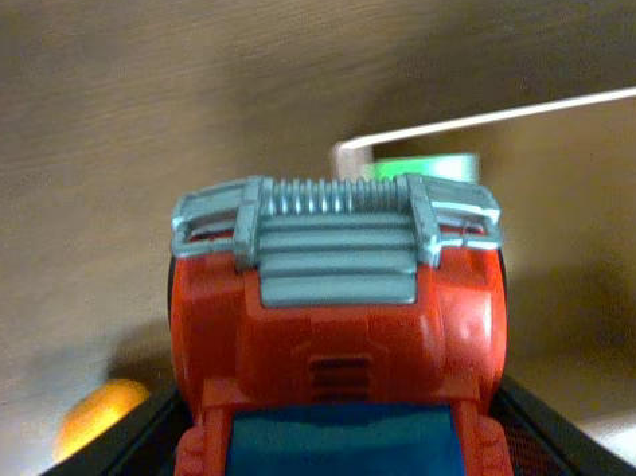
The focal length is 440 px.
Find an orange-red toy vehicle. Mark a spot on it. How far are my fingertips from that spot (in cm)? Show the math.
Where the fingertips would meet: at (340, 389), depth ≈ 9.5 cm
Orange-red toy vehicle: at (338, 316), depth ≈ 6.8 cm
Ahead = object depth − fingertip depth = 6.8 − 9.5 = -2.7 cm
Right of the fingertips ≈ 0.0 cm
Down from the fingertips ≈ -2.1 cm
Total distance = √(ahead² + right² + down²) = √((-2.7)² + 0.0² + (-2.1)²) = 3.4 cm
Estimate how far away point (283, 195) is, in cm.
8.0
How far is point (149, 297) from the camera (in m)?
0.319
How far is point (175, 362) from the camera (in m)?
0.074
